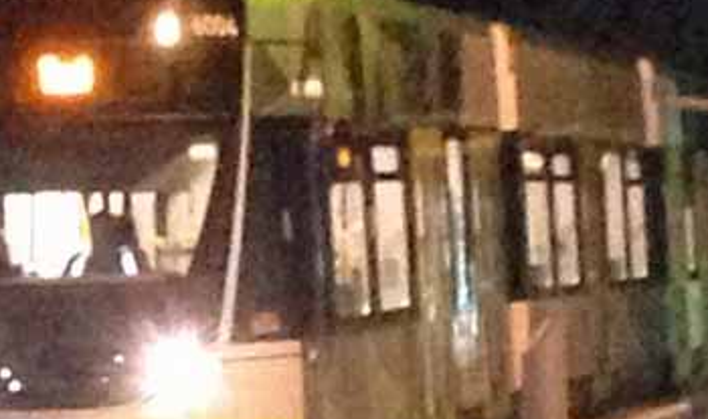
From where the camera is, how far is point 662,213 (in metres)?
30.0

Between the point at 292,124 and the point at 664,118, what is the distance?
11.8 metres

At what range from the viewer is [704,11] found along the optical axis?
4671 centimetres

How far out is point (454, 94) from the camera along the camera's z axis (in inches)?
900

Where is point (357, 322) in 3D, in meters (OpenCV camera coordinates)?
(0.02, 0.68, 20.02)

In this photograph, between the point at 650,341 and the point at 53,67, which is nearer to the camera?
the point at 53,67

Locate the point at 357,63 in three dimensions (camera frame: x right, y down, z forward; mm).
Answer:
(19, -904, 20593)

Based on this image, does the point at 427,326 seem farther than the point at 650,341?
No

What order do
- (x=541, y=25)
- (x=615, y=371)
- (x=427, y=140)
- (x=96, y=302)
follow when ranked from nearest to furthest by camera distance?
(x=96, y=302), (x=427, y=140), (x=615, y=371), (x=541, y=25)

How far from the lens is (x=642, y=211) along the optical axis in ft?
95.9

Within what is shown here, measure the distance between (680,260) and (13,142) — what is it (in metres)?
12.6

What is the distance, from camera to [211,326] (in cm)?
1862

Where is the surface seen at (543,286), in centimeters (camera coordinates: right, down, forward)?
(144, 59, 2528)

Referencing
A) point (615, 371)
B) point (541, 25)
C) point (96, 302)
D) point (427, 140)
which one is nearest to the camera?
point (96, 302)

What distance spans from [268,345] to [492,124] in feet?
18.1

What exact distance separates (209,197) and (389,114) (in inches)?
105

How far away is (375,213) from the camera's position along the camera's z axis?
813 inches

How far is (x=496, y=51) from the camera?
24.3m

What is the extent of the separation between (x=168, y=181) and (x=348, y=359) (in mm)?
1732

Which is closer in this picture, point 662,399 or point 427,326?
point 427,326

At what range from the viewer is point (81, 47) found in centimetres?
1918

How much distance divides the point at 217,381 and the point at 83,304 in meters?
0.87

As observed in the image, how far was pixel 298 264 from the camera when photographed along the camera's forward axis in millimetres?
18999
